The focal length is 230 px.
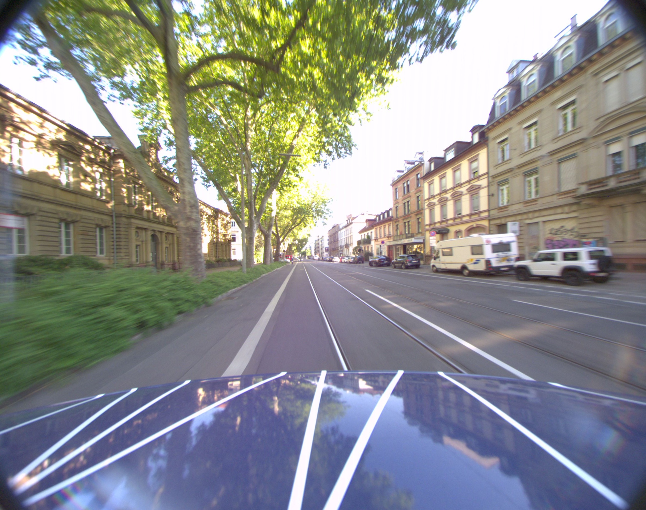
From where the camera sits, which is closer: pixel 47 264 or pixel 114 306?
pixel 114 306

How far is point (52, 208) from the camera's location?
45.0 ft

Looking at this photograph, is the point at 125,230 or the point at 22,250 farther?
the point at 125,230

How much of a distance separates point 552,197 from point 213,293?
73.5 feet

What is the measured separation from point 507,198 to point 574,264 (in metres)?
12.0

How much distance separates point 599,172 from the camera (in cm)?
1345

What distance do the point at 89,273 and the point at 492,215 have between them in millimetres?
30192

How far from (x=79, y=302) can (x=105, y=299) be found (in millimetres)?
689

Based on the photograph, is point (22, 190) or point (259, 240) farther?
point (259, 240)

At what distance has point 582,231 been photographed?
47.2 feet

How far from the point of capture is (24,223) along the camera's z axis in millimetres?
12721

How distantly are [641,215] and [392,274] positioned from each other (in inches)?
546

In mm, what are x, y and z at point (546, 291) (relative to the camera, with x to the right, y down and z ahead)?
(9694, 1475, 9884)

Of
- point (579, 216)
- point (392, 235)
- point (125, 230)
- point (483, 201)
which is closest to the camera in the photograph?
point (579, 216)

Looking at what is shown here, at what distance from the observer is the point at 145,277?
20.7 ft

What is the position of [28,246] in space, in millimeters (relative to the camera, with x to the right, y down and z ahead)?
(-16570, -629, 12712)

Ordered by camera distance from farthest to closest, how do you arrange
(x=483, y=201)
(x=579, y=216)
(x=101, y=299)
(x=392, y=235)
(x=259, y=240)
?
(x=259, y=240), (x=392, y=235), (x=483, y=201), (x=579, y=216), (x=101, y=299)

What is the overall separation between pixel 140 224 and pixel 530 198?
108 ft

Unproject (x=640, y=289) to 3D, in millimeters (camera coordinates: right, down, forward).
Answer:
(12907, 1312, 9250)

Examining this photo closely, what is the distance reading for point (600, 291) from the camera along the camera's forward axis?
31.2ft

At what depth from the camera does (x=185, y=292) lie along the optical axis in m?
6.71

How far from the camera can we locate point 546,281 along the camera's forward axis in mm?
12555

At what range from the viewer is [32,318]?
370cm
